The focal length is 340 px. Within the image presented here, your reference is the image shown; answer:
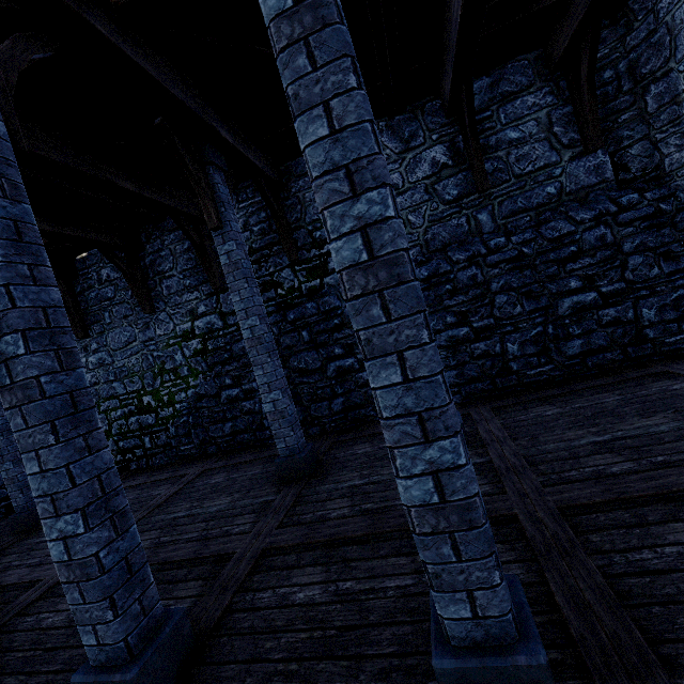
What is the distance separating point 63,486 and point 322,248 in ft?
20.8

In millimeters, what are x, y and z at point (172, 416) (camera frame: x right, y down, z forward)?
(-4454, 1953, 8992)

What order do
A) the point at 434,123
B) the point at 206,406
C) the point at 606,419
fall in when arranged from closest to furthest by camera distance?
the point at 606,419, the point at 434,123, the point at 206,406

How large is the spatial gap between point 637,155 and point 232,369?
30.1 feet

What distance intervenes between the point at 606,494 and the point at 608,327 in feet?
13.7

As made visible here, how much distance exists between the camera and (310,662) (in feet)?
7.62

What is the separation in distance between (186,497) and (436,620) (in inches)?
218

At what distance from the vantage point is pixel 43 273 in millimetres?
2410

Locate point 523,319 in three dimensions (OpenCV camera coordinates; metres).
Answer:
(3.36, -0.43, 6.34)

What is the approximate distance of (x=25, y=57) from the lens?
9.53 ft

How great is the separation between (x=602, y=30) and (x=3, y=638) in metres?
12.1

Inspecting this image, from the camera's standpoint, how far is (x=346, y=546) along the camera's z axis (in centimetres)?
343

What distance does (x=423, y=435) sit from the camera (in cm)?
165

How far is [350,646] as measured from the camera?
2.35 m

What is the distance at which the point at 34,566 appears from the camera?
16.9 ft

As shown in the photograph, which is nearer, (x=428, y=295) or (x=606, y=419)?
(x=606, y=419)

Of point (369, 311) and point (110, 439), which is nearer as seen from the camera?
point (369, 311)

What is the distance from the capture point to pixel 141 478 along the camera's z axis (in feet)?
27.6

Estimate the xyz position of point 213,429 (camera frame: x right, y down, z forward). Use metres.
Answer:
(-3.23, 2.18, 8.57)

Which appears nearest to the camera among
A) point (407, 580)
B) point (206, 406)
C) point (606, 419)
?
point (407, 580)

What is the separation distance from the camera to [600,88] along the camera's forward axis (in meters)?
6.19

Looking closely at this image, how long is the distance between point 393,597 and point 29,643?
3731 millimetres

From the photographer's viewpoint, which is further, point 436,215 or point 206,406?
point 206,406
